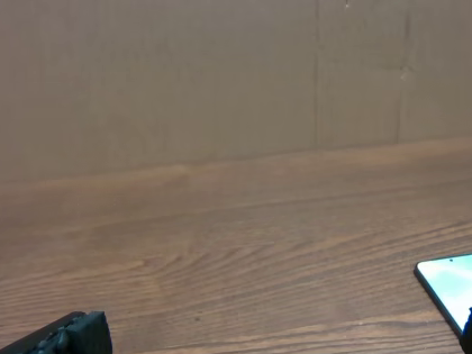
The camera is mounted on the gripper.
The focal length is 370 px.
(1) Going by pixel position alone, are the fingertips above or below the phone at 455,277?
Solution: Below
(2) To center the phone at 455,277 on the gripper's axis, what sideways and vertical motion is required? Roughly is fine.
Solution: Right by 7 in and down by 5 in
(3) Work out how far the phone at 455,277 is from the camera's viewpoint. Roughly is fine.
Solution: Roughly 13 in
